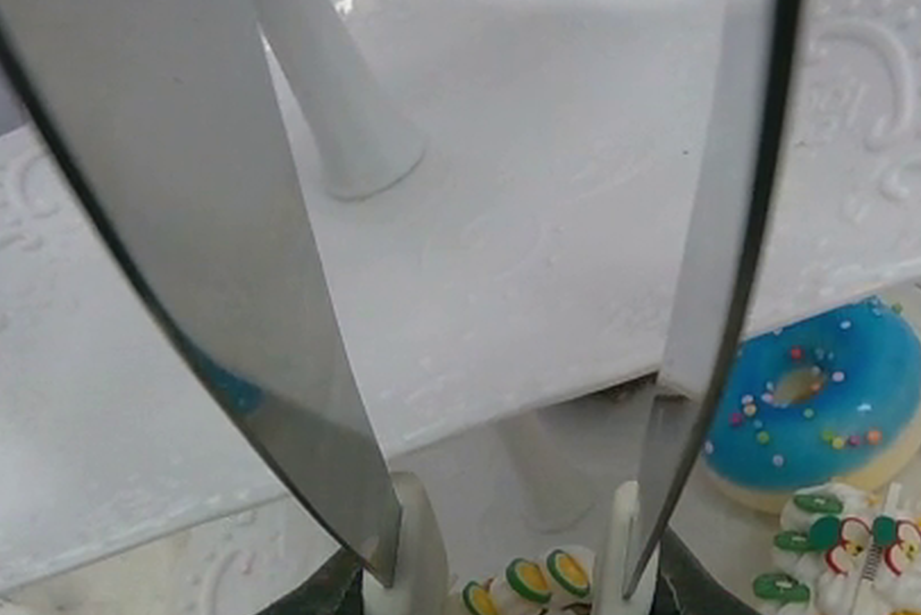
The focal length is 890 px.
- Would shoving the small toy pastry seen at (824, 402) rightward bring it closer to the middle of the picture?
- No
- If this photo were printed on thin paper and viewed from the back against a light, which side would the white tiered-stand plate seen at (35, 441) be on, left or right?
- Right
